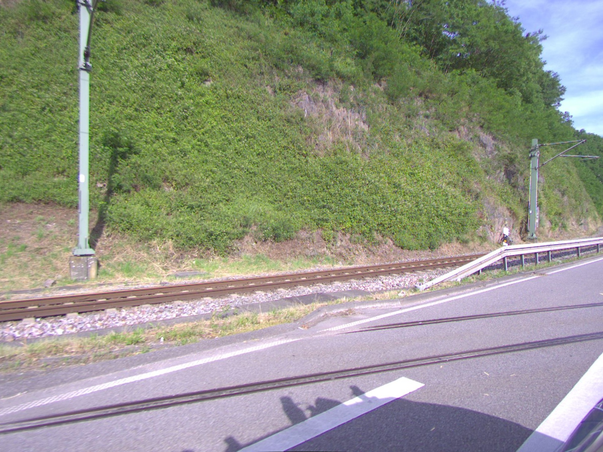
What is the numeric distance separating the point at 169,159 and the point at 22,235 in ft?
20.0

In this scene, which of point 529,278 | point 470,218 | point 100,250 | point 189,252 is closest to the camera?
point 529,278

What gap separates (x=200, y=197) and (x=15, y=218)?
593cm

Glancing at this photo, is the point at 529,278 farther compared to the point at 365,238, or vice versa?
the point at 365,238

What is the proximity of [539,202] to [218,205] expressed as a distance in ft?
86.6

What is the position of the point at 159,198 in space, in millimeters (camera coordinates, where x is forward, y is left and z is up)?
(13936, 5255, 976)

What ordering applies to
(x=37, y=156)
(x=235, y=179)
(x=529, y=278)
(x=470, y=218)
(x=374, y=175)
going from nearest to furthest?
(x=529, y=278) → (x=37, y=156) → (x=235, y=179) → (x=374, y=175) → (x=470, y=218)

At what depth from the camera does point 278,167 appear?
18.7 meters

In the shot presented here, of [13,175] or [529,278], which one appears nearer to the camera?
[529,278]

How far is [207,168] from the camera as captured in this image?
16639 mm

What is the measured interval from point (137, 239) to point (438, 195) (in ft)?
56.6

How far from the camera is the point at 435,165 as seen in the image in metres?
25.0

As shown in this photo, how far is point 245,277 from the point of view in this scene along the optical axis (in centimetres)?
1119

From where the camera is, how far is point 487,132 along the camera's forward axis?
32072mm

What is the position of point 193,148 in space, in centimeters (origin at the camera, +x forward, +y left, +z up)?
(1750, 503, 348)

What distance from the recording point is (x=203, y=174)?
53.2ft

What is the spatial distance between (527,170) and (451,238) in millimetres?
16174

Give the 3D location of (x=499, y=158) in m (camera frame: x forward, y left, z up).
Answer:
(30.90, -16.47, 5.39)

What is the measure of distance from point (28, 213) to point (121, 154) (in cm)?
393

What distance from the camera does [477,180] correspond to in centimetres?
2695

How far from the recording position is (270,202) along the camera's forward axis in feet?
54.4

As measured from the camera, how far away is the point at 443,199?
22906 millimetres

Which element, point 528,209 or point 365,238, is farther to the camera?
point 528,209
